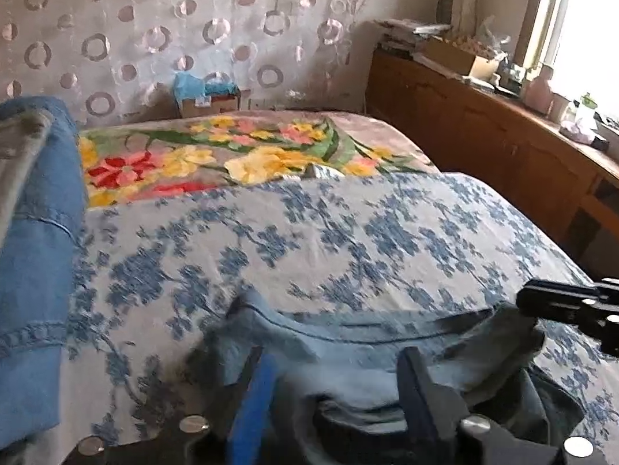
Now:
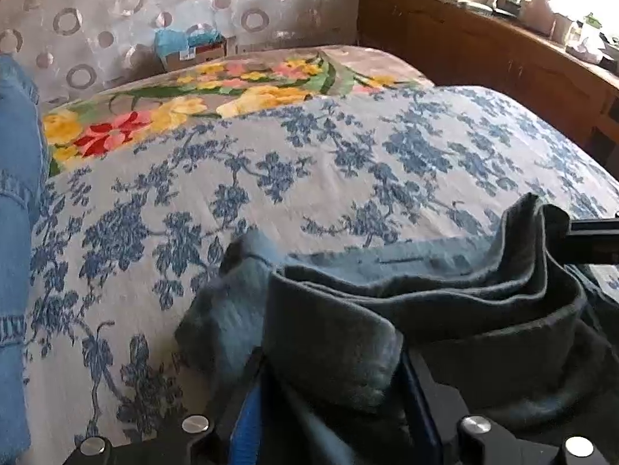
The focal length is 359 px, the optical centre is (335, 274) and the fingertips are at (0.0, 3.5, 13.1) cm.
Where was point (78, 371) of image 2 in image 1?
[101, 375]
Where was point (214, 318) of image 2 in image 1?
[218, 349]
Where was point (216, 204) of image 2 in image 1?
[222, 262]
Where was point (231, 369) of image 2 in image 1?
[228, 383]
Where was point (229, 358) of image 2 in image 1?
[227, 377]
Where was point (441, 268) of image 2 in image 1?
[393, 333]
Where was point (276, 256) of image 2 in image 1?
[267, 310]
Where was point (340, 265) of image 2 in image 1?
[314, 323]
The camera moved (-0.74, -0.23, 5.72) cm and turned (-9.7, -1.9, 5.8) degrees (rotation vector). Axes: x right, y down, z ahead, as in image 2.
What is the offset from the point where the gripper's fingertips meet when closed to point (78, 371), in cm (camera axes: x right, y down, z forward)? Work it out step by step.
In image 1: (101, 375)
Lens distortion: too large to triangulate
Depth: about 13.9 cm
Right of the camera: about -12.7 cm
Down from the camera: about 4.8 cm
From the fingertips = (right, down, depth) - fingertips = (-12.7, 4.8, 13.9) - (0.0, 3.5, 13.1) = (-12.7, 1.3, 0.8) cm
Would closing now pinch that exact spot? no
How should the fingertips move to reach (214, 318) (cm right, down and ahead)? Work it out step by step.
In image 1: (218, 349)
Lens distortion: small
With the camera's turn undone = (218, 349) rotated by (9.7, 1.9, -5.8) degrees = (238, 297)
Shift in x = 238 - 214 = 24 px
Pixels from centre = 238 - 335 = -97 px
Depth = (focal length * move right - pixels from centre * move ahead) / shift = (359 * (-0.74) - (-97) * 5.72) / 24 = (-265.66 - (-554.84)) / 24 = 289.18 / 24 = 12.0 cm
Right of the camera: about -4.2 cm
Down from the camera: about 1.5 cm
From the fingertips = (right, down, depth) - fingertips = (-4.2, 1.5, 12.0) - (0.0, 3.5, 13.1) = (-4.2, -2.0, -1.1) cm
Would closing now pinch that exact spot? no
